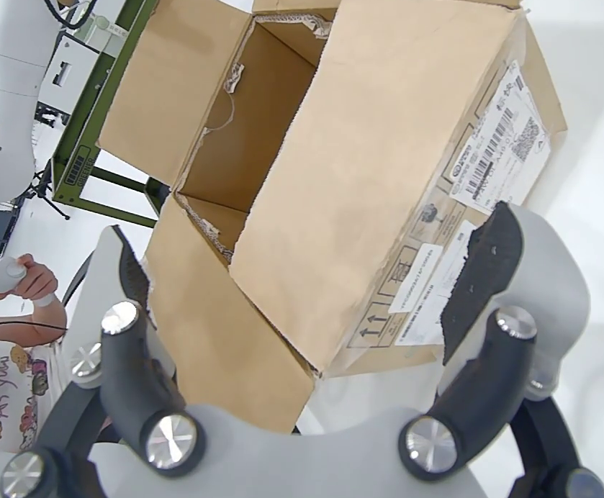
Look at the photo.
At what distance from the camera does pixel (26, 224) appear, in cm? 444.3 cm.
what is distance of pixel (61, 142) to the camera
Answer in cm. 100.3 cm.
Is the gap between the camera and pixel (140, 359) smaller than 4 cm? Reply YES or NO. NO.
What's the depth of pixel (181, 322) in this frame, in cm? 32.5 cm.
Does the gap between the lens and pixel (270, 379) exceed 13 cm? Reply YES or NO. YES.
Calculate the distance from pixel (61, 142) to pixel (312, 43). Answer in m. 1.001 m.
